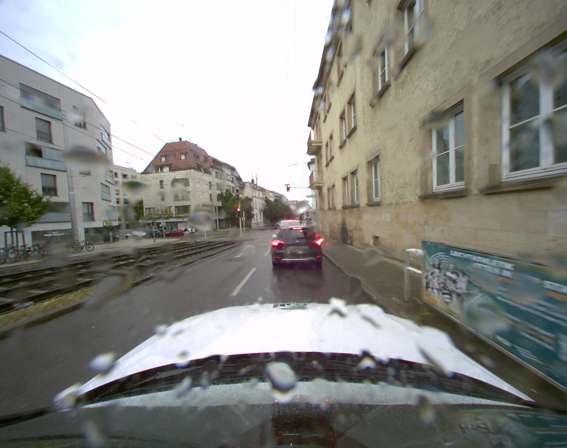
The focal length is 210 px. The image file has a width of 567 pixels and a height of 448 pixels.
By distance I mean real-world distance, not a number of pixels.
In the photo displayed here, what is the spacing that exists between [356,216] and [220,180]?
55277mm

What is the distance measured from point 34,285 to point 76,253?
1540cm

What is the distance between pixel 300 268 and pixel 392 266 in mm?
2770

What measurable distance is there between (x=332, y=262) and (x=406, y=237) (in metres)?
2.40

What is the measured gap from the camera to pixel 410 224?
20.0ft

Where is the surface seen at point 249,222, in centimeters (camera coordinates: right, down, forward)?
(-1352, -21, 7483)

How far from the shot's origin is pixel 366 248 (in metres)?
9.74

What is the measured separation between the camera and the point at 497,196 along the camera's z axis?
3.54 meters

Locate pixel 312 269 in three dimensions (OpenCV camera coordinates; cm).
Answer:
(82, 151, 701)

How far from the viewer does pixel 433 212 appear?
5138 mm

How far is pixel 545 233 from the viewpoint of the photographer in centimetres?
289

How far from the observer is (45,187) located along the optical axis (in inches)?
897

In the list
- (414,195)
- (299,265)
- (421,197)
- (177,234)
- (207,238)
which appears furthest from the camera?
(177,234)

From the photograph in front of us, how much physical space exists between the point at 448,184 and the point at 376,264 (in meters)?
2.89

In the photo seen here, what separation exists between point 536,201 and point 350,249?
7.51 metres

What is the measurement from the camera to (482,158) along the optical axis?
12.3ft

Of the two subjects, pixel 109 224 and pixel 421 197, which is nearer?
pixel 421 197

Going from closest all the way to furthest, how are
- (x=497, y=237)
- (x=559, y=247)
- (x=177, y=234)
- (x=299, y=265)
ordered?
(x=559, y=247) < (x=497, y=237) < (x=299, y=265) < (x=177, y=234)

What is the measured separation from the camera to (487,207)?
3699 mm

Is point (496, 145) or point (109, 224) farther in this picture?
point (109, 224)

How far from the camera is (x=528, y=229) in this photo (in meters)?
3.09

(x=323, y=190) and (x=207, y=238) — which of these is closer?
(x=323, y=190)

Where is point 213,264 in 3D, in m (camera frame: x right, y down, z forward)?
(-2.96, 1.63, 8.47)
